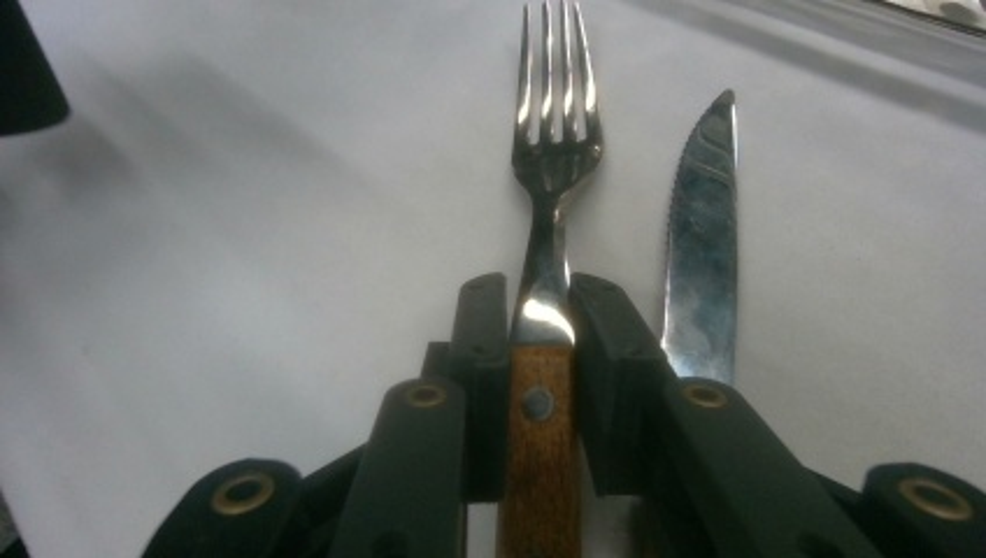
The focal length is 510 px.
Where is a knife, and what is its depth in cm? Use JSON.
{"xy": [701, 287], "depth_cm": 11.3}
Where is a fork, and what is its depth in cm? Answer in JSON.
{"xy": [556, 156], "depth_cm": 11.9}
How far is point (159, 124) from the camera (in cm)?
17.4
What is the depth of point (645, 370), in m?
0.071
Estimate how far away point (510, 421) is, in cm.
7.9
